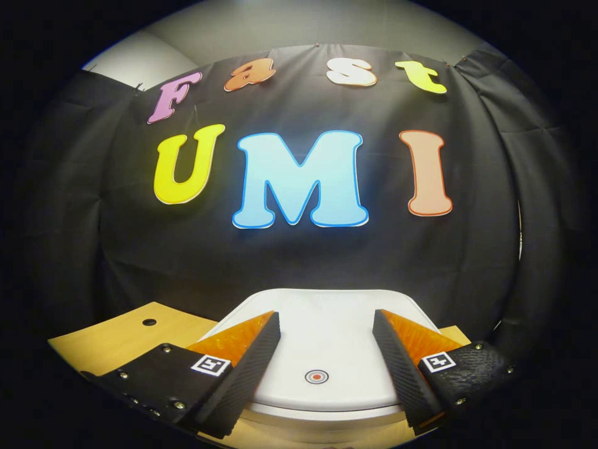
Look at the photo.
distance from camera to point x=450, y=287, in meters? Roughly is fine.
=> 0.47
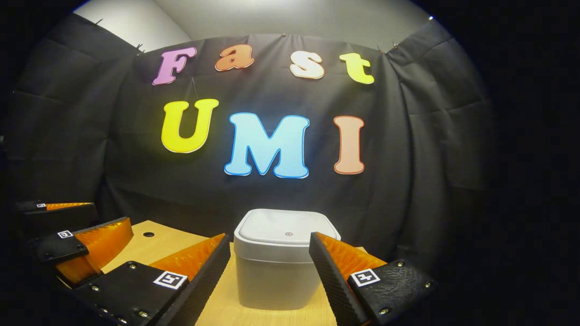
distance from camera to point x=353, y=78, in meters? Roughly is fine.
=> 0.79
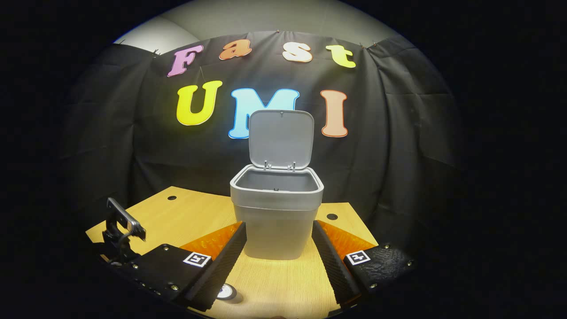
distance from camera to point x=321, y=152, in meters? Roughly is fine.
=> 0.73
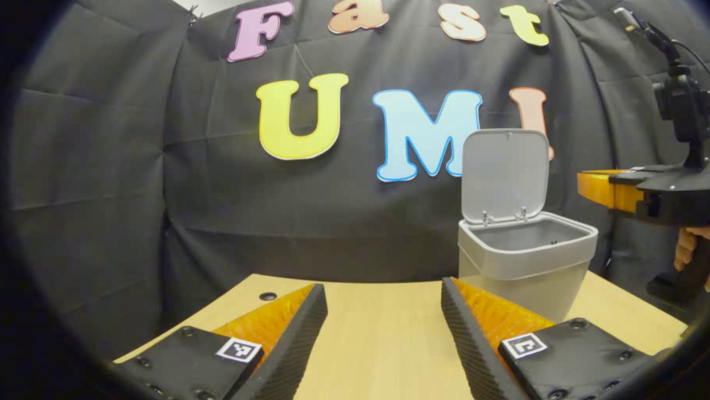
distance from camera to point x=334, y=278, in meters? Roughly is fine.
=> 0.97
